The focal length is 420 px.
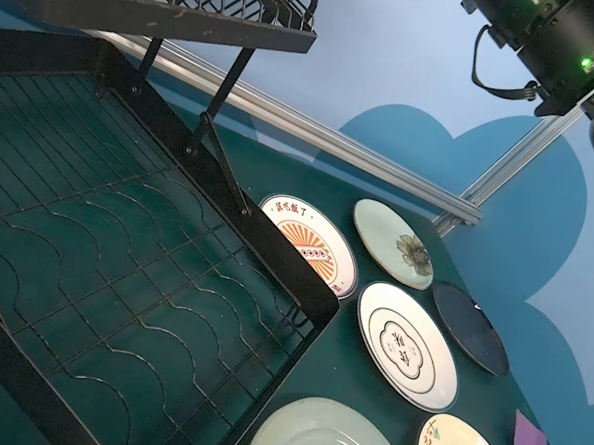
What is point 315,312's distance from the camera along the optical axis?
1.629 feet

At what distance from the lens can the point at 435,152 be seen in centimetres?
89.3

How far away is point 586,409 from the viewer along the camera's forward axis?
716mm

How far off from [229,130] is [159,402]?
0.426 meters

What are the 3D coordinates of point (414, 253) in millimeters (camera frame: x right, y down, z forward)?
(235, 61, 802)

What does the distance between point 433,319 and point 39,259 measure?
0.550 m

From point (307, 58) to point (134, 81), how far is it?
26.7 centimetres

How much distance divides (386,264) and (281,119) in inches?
11.26

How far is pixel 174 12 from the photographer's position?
0.235m

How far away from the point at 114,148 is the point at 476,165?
0.789 metres

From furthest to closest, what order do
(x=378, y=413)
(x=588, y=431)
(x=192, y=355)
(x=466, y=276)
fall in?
(x=466, y=276), (x=588, y=431), (x=378, y=413), (x=192, y=355)

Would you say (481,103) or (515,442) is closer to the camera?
(515,442)

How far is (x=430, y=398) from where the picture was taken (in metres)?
0.553

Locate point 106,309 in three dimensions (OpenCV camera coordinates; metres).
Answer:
(-0.160, 0.071, 0.364)

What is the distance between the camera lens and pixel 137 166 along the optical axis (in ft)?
1.608

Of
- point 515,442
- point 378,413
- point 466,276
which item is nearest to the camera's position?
point 378,413

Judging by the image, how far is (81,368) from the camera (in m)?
0.325

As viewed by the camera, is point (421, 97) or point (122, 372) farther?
point (421, 97)

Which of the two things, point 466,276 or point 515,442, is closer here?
point 515,442

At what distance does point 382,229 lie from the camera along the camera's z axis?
783 millimetres

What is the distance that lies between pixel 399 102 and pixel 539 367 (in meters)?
0.568

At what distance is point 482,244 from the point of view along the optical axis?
38.11 inches

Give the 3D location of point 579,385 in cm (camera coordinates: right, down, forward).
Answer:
(53.9, 29.0, 73.7)
